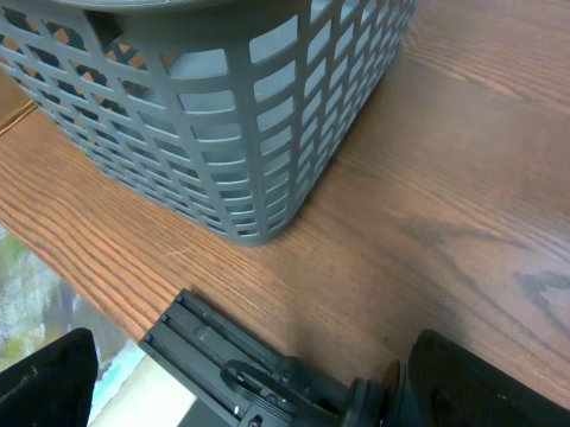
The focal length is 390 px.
> Would the hand remain short of the basket seen at (216,119) following a 1.9 inches forward move along its axis? (yes/no)
Yes.
> With depth held fixed, what translation aligns the gripper with the basket seen at (216,119)? Answer in a sentence.
Aligning the claw with the basket seen at (216,119) in the gripper's frame takes 0.6 inches left and 1.3 inches up.
